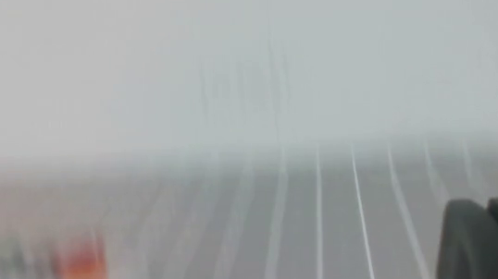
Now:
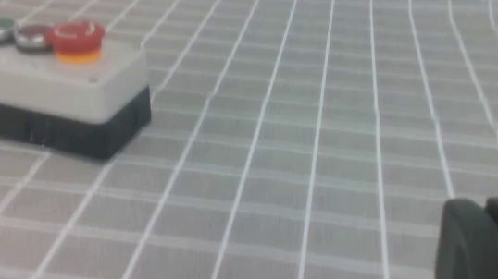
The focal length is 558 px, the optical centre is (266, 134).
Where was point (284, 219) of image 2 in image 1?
out of view
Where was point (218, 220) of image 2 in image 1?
out of view
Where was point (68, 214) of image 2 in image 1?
out of view
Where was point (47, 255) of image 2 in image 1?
out of view
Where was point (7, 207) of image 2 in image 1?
out of view
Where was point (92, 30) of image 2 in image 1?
[96, 242]
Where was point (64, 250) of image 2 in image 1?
out of view
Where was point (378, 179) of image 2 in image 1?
out of view
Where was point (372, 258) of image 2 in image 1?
out of view
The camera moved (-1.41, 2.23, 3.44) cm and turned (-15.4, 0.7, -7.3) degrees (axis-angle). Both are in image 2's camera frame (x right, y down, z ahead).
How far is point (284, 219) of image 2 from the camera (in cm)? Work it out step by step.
Match in image 1: out of view, so can't triangulate
Estimated depth ~ 35.6 cm
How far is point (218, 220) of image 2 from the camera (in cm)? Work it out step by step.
Match in image 1: out of view, so can't triangulate
Estimated depth ~ 35.3 cm
